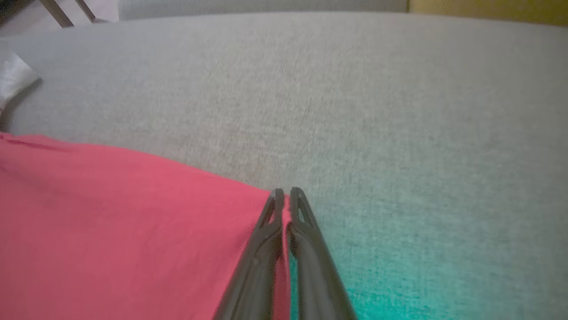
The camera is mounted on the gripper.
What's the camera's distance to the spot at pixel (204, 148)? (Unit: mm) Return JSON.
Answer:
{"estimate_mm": 130}
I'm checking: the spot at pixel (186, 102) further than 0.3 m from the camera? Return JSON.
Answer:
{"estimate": false}
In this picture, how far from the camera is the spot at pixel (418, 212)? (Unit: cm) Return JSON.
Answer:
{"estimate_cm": 10.1}
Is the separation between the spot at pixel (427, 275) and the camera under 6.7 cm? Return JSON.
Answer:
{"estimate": false}
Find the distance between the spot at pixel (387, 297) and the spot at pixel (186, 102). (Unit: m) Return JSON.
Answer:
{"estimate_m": 0.163}
